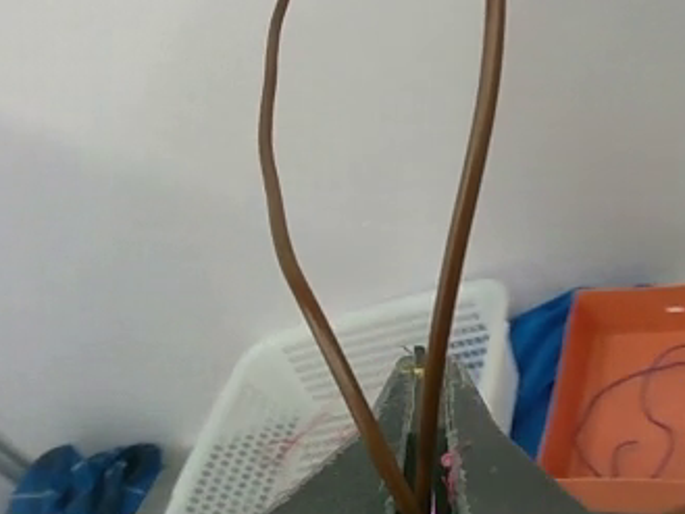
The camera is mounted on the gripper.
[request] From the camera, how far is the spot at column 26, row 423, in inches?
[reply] Close to 42.8 in.
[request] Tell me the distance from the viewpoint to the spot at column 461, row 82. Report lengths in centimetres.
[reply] I'd say 71.7 cm.
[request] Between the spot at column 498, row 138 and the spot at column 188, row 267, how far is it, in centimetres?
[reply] That's roughly 36.0 cm.
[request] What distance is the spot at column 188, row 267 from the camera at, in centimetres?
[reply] It's roughly 89.1 cm from the lens.
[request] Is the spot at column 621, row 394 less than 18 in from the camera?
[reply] no
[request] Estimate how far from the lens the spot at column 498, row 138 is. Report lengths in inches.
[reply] Close to 29.4 in.
